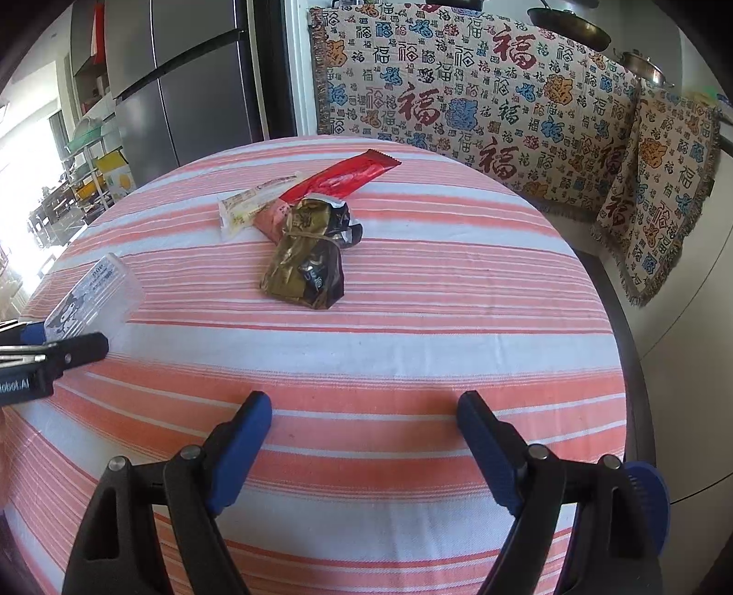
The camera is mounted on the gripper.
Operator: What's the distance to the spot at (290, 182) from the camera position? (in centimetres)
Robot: 22.7
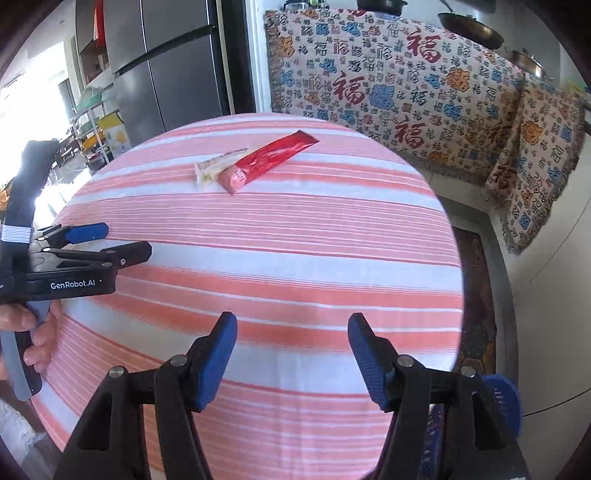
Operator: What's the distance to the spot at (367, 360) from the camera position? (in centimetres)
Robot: 8.6
